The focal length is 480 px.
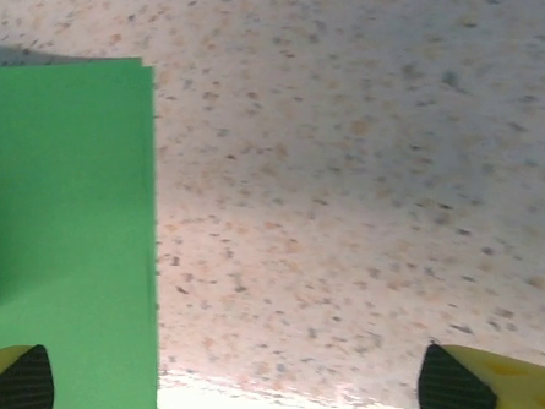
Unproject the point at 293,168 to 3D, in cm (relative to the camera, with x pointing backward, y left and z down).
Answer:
(-14.8, -0.6, -1.1)

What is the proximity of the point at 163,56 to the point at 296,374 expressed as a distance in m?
0.11

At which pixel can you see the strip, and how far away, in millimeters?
[43, 198], 174 millimeters

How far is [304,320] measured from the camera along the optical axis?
0.15 meters

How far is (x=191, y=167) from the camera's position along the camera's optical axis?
15.7cm

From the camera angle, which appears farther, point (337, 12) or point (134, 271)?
point (134, 271)

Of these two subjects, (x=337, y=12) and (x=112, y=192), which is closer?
(x=337, y=12)

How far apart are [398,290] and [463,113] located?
0.05 m

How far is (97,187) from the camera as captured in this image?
0.17 m

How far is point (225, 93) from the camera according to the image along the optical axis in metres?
0.15

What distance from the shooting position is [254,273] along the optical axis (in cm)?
15.4

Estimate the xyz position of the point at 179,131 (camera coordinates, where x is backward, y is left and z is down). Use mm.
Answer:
(-158, 31, -24)

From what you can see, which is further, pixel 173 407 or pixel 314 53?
pixel 173 407

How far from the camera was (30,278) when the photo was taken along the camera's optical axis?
0.18 m

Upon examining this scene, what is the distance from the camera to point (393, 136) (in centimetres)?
13.9

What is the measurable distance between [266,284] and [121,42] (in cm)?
9.6

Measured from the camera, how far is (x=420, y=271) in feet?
0.46
